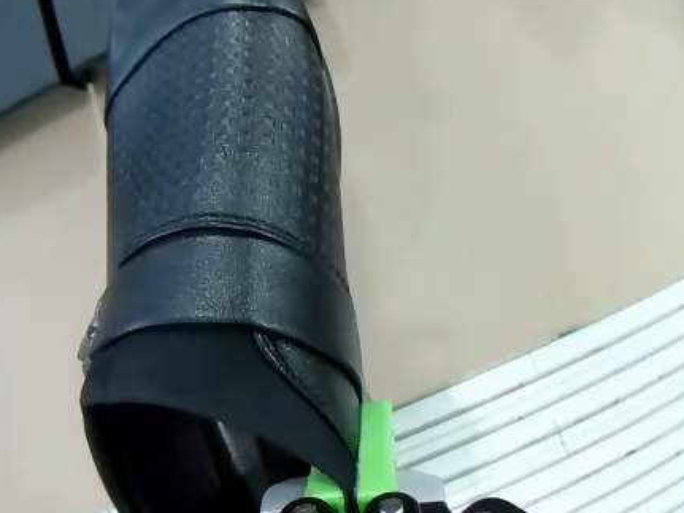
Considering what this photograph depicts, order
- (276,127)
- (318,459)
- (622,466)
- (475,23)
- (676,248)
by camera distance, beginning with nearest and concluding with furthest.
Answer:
(318,459)
(276,127)
(676,248)
(475,23)
(622,466)

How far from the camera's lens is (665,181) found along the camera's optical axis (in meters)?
0.444

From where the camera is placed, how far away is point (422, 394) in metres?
0.430

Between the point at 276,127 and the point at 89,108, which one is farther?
the point at 89,108

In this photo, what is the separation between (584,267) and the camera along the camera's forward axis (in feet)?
1.433

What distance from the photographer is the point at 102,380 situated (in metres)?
0.113

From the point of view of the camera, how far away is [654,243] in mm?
437

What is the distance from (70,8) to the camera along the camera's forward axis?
41.0 cm

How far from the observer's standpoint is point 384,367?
43.4cm

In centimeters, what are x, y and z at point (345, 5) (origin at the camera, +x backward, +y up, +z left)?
(-47.8, 22.2, -0.2)

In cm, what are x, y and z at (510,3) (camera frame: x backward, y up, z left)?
(-47.2, 22.9, -15.0)

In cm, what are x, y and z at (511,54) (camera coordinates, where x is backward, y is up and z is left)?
(-46.5, 17.6, -14.6)

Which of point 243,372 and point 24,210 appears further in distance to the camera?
point 24,210

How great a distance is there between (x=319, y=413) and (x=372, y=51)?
411 mm

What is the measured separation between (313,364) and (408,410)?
1.527ft

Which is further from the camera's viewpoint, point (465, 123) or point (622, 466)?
point (622, 466)

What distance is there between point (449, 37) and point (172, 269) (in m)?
0.418

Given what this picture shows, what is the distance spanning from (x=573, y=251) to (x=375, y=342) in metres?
0.175

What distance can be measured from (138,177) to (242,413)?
2.68 inches

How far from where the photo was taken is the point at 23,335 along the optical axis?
44.9 cm

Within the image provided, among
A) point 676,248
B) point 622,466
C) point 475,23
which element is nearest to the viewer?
point 676,248

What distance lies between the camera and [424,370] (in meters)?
0.432

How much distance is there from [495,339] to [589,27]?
296 millimetres
